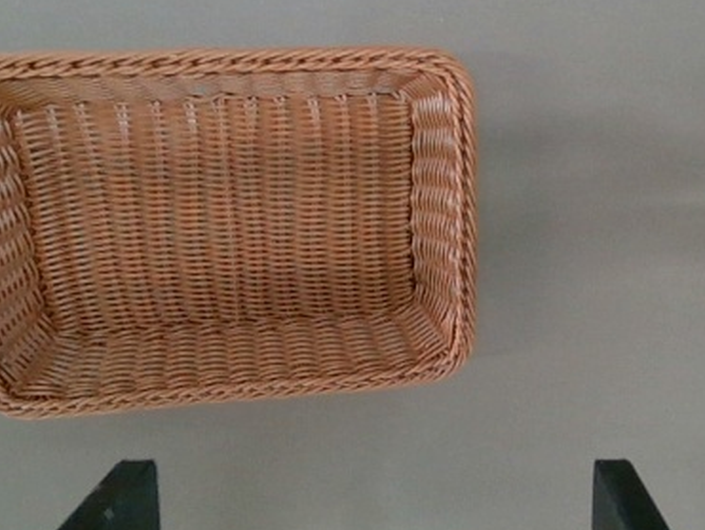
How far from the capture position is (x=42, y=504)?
61.7 cm

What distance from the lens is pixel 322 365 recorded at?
0.548m

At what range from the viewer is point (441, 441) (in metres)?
0.632

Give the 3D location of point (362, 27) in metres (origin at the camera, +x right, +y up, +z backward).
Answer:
(0.007, 0.168, -0.509)

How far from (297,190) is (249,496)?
26.2 centimetres

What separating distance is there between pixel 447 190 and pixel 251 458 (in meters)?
0.278

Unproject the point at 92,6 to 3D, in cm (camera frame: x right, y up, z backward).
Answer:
(-17.2, 17.2, -49.2)

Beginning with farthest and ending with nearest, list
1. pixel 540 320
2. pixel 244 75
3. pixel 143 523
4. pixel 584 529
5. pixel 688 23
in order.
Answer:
pixel 584 529
pixel 540 320
pixel 688 23
pixel 244 75
pixel 143 523

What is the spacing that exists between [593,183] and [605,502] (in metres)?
0.462

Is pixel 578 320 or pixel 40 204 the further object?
pixel 578 320

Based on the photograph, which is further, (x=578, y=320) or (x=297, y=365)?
(x=578, y=320)

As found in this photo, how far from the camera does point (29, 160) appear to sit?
0.524 m

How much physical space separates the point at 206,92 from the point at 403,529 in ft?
1.331

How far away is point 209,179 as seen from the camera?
1.768 feet

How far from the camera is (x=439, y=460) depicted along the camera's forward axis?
639mm

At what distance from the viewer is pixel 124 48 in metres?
0.503

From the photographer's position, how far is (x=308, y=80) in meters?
0.487

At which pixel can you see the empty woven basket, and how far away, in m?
[192, 232], 0.552 m
